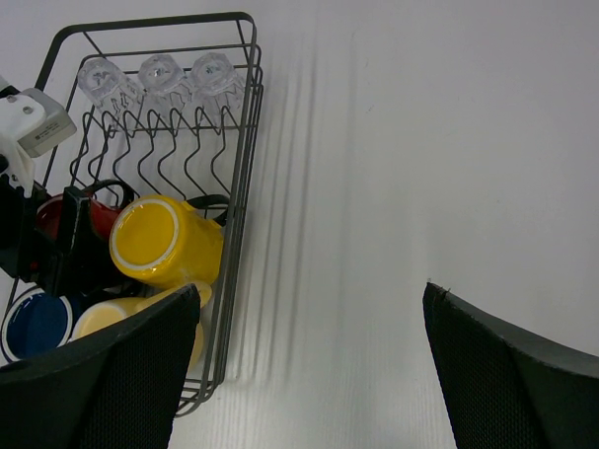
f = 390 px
Sorting detections by x descending, would the red mug at (x=104, y=214) come before or after an object sitting exactly at the image centre? after
Does the yellow mug at (x=163, y=246) appear somewhere other than left of the photo's centre? no
